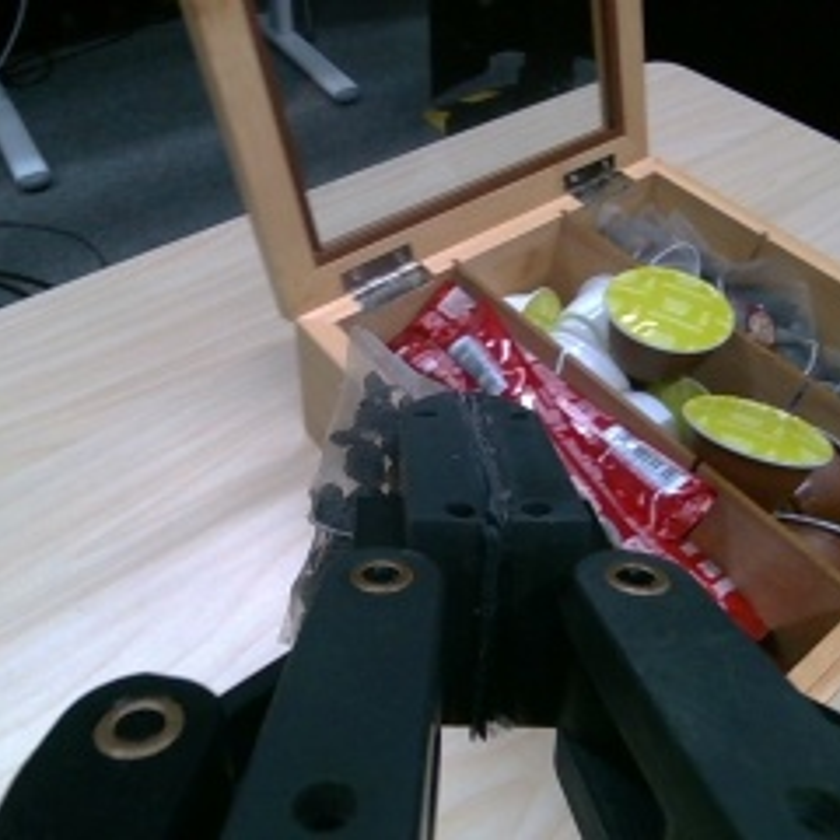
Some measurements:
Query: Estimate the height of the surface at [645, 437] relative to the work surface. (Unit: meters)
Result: 0.073 m
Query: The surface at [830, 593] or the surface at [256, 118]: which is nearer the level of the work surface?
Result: the surface at [830, 593]
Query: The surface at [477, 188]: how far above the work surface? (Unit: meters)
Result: 0.089 m
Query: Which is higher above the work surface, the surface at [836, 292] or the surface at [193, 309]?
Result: the surface at [836, 292]
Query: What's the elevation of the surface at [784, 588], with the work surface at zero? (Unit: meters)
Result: 0.055 m
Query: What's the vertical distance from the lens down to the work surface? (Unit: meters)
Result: 0.296 m
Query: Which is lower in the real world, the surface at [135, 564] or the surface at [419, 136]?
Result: the surface at [135, 564]
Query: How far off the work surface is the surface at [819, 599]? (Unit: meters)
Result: 0.062 m
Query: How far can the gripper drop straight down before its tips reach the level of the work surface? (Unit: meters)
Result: 0.205 m
